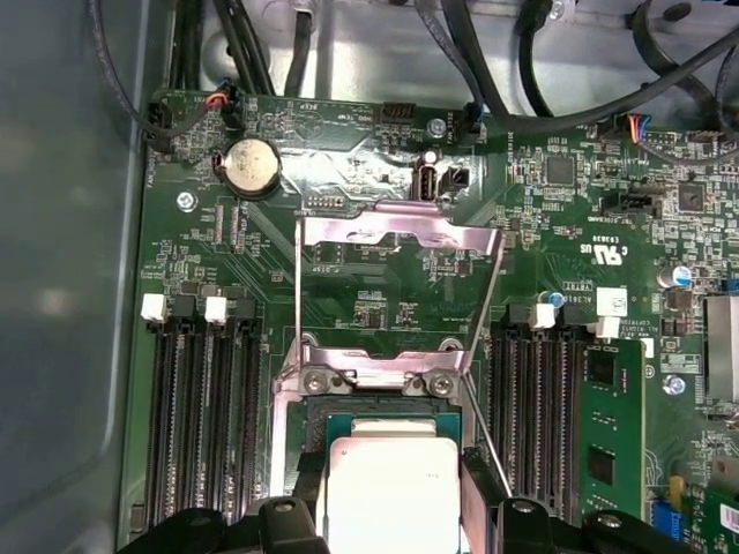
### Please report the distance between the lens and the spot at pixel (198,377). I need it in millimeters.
164mm.

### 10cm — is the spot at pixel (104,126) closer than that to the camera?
No.

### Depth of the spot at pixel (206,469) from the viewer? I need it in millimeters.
163mm.

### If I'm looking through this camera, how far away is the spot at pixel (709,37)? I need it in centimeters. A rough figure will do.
21cm.

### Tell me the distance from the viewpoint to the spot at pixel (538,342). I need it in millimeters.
173mm.

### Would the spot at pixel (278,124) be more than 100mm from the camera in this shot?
Yes.

